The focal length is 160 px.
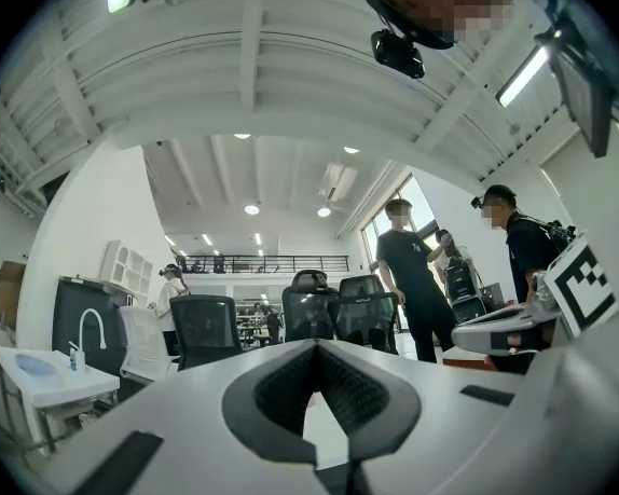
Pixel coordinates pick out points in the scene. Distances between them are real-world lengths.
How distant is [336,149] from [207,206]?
539.8 cm

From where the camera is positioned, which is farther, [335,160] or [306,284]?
[335,160]

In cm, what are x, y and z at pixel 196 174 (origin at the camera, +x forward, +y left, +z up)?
(507.7, 413.0, 275.1)

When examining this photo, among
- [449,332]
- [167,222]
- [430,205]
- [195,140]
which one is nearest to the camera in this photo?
[449,332]

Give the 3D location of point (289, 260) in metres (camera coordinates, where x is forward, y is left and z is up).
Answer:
(6.599, 0.820, -0.529)

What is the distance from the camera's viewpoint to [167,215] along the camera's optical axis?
543.3 cm

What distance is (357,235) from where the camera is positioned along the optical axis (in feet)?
21.795

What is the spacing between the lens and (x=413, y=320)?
1104mm

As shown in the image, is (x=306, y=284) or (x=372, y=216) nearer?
(x=306, y=284)

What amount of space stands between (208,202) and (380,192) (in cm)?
653.8

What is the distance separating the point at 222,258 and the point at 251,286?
1.680m

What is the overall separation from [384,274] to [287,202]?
5833 mm

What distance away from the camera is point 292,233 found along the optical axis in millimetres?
6863

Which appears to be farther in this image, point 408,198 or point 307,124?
point 408,198

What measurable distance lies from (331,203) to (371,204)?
65.11 inches

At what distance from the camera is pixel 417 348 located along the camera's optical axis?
103.5 centimetres

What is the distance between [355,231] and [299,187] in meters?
2.948

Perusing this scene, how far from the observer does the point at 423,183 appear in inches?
137.63

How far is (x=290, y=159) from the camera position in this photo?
16.157 ft

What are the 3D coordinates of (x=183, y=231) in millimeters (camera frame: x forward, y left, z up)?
(5670, 5086, 719)

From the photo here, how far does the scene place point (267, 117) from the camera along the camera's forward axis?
3.985 ft

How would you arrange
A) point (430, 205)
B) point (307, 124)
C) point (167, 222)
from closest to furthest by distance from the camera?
point (307, 124), point (430, 205), point (167, 222)

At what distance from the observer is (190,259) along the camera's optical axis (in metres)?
5.884
